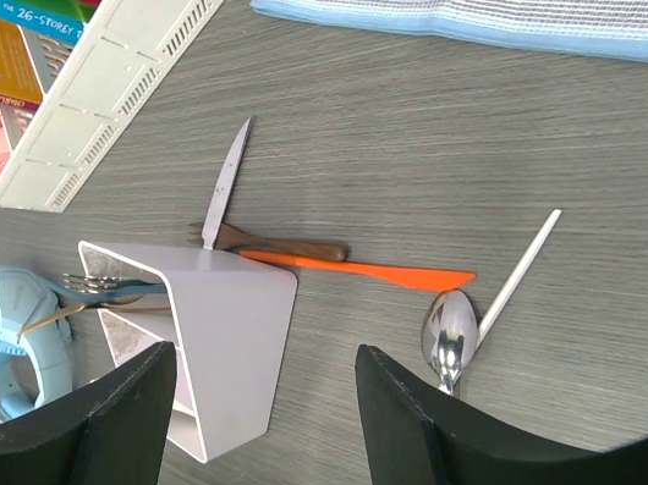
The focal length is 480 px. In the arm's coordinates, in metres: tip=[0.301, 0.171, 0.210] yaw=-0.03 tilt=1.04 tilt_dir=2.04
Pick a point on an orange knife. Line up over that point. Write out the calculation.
Orange knife: at (415, 277)
Where the gripper would land: (459, 319)
Error right in the picture: about -0.030 m
Error up in the picture: about 0.026 m
Picture right, in the arm's axes = (cos(yaw), sin(yaw)) = (cos(-0.03), sin(-0.03)) = (1.000, -0.030)
Picture up, in the arm's axes = (-sin(yaw), cos(yaw)) = (0.030, 1.000)
Move = error right * picture right + error up * picture up = -0.030 * (1.000, -0.030) + 0.026 * (0.030, 1.000) = (-0.029, 0.027) m
Goal = tip + move = (0.301, 0.171) + (-0.029, 0.027) = (0.272, 0.198) m
Length of the move = sqrt((-0.029)^2 + 0.027^2) = 0.040 m
Lined up already (within 0.02 m)? 0.040 >= 0.02, so no
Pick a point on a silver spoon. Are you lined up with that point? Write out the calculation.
Silver spoon: at (450, 330)
Where the gripper would land: (459, 319)
Error right in the picture: about -0.005 m
Error up in the picture: about -0.007 m
Picture right, in the arm's axes = (cos(yaw), sin(yaw)) = (cos(-0.03), sin(-0.03)) = (1.000, -0.030)
Picture up, in the arm's axes = (-sin(yaw), cos(yaw)) = (0.030, 1.000)
Move = error right * picture right + error up * picture up = -0.005 * (1.000, -0.030) + (-0.007) * (0.030, 1.000) = (-0.005, -0.007) m
Goal = tip + move = (0.301, 0.171) + (-0.005, -0.007) = (0.296, 0.164) m
Length of the move = sqrt((-0.005)^2 + (-0.007)^2) = 0.009 m
Lined up (within 0.02 m)? 0.009 < 0.02, so yes
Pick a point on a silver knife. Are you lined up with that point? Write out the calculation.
Silver knife: at (223, 192)
Where the gripper would land: (459, 319)
Error right in the picture: about -0.198 m
Error up in the picture: about 0.100 m
Picture right, in the arm's axes = (cos(yaw), sin(yaw)) = (cos(-0.03), sin(-0.03)) = (1.000, -0.030)
Picture up, in the arm's axes = (-sin(yaw), cos(yaw)) = (0.030, 1.000)
Move = error right * picture right + error up * picture up = -0.198 * (1.000, -0.030) + 0.100 * (0.030, 1.000) = (-0.195, 0.106) m
Goal = tip + move = (0.301, 0.171) + (-0.195, 0.106) = (0.106, 0.277) m
Length of the move = sqrt((-0.195)^2 + 0.106^2) = 0.222 m
Lined up (within 0.02 m)? 0.222 >= 0.02, so no
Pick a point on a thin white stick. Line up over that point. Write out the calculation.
Thin white stick: at (530, 255)
Where the gripper would land: (459, 319)
Error right in the picture: about 0.039 m
Error up in the picture: about 0.039 m
Picture right, in the arm's axes = (cos(yaw), sin(yaw)) = (cos(-0.03), sin(-0.03)) = (1.000, -0.030)
Picture up, in the arm's axes = (-sin(yaw), cos(yaw)) = (0.030, 1.000)
Move = error right * picture right + error up * picture up = 0.039 * (1.000, -0.030) + 0.039 * (0.030, 1.000) = (0.040, 0.038) m
Goal = tip + move = (0.301, 0.171) + (0.040, 0.038) = (0.341, 0.209) m
Length of the move = sqrt(0.040^2 + 0.038^2) = 0.055 m
Lined up already (within 0.02 m)? 0.055 >= 0.02, so no
